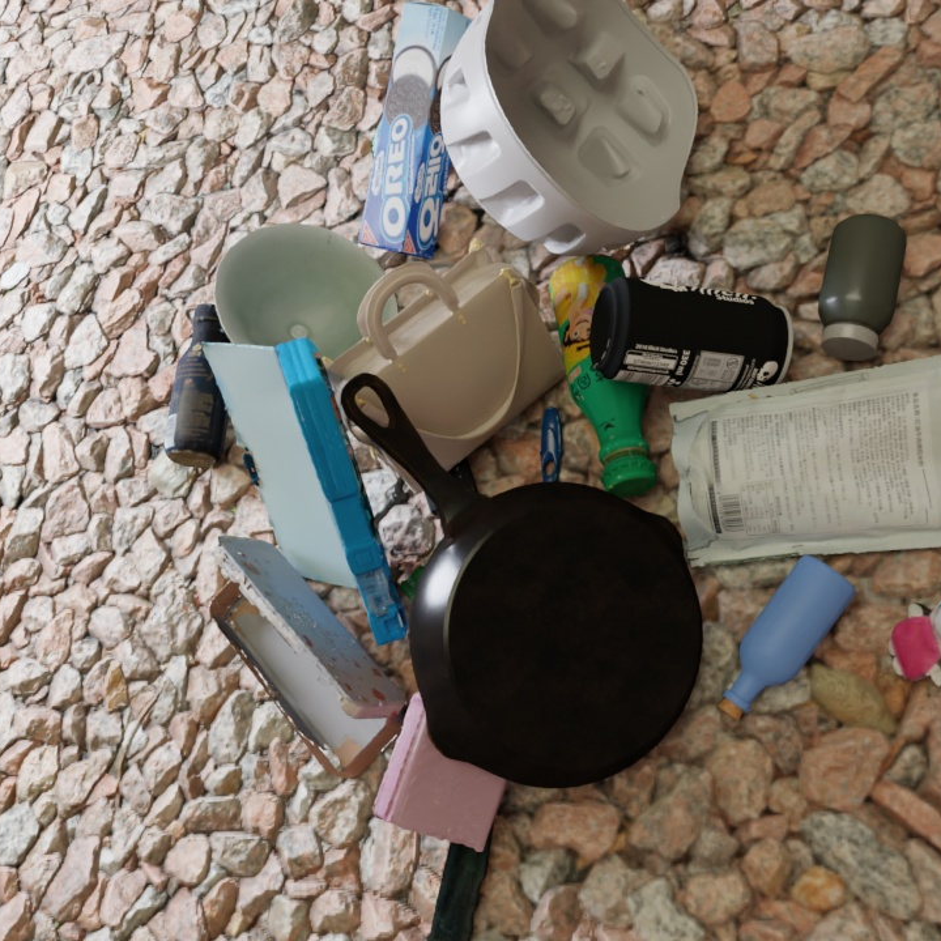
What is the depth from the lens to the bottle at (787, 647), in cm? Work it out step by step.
Edges: (833, 569), (726, 714)
Actual size across the line of sight ≈ 13.3 cm
Size in pixels = √((833 − 726)² + (714 − 569)²) = 180 px
Focal length ≈ 1200 px
Depth = focal length × actual size ÷ size in pixels = 1200 × 13.3 ÷ 180 = 88.7 cm
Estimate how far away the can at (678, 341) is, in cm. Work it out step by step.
Edges: (590, 325), (791, 353)
Actual size across the line of sight ≈ 16.1 cm
Size in pixels = √((791 − 590)² + (353 − 325)²) = 203 px
Depth = focal length × actual size ÷ size in pixels = 1200 × 16.1 ÷ 203 = 95.2 cm
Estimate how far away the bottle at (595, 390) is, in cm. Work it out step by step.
Edges: (579, 256), (630, 497)
Actual size across the line of sight ≈ 20.7 cm
Size in pixels = √((630 − 579)² + (497 − 256)²) = 246 px
Depth = focal length × actual size ÷ size in pixels = 1200 × 20.7 ÷ 246 = 101.0 cm
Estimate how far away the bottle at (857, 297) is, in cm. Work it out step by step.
Edges: (873, 213), (843, 362)
Actual size across the line of sight ≈ 12.1 cm
Size in pixels = √((873 − 843)² + (362 − 213)²) = 152 px
Depth = focal length × actual size ÷ size in pixels = 1200 × 12.1 ÷ 152 = 95.5 cm
